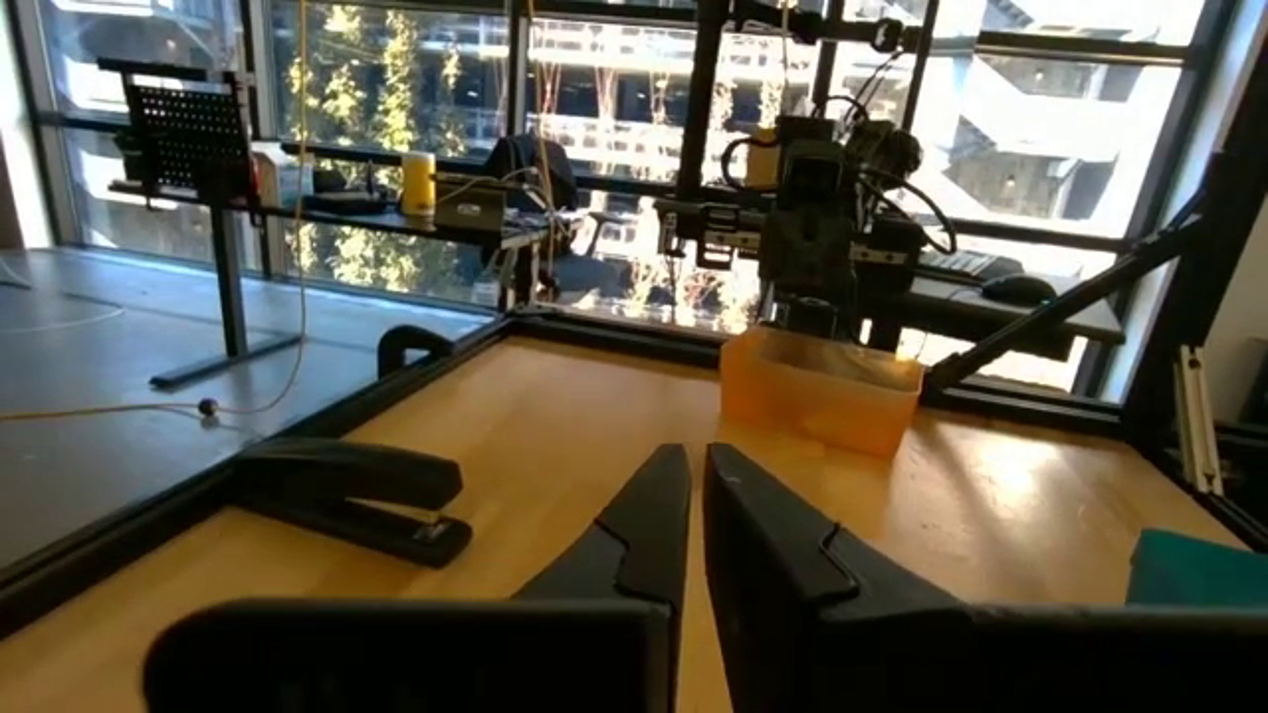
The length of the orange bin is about 17.8cm.
